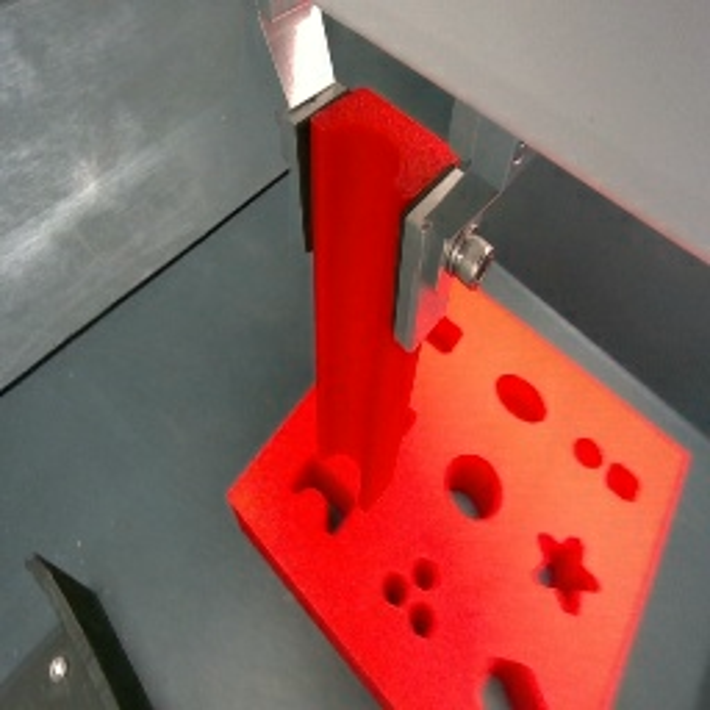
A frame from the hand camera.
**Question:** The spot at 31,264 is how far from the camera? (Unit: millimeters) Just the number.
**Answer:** 374

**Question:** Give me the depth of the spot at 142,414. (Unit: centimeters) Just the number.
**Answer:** 36.5

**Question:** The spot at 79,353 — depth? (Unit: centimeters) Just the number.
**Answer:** 39.0

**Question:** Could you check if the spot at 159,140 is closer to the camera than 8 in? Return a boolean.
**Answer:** false

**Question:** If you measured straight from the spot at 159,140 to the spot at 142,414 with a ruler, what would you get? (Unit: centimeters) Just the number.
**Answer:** 20.9

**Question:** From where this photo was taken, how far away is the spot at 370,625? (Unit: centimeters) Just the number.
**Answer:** 25.4

